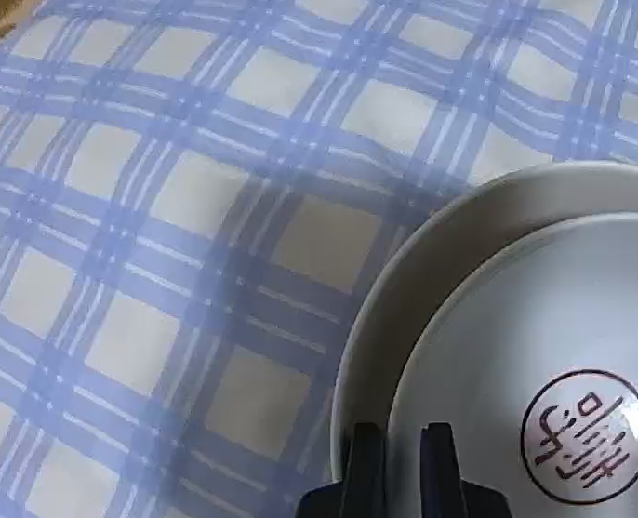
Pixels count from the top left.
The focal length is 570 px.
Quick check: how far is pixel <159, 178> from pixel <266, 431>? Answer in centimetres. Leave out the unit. 10.2
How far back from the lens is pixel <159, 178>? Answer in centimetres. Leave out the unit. 21.2
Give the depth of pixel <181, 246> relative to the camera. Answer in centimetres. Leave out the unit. 20.0
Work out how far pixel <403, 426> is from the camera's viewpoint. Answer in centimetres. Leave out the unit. 12.2
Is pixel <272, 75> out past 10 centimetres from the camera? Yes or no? yes
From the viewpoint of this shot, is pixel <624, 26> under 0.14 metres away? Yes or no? no
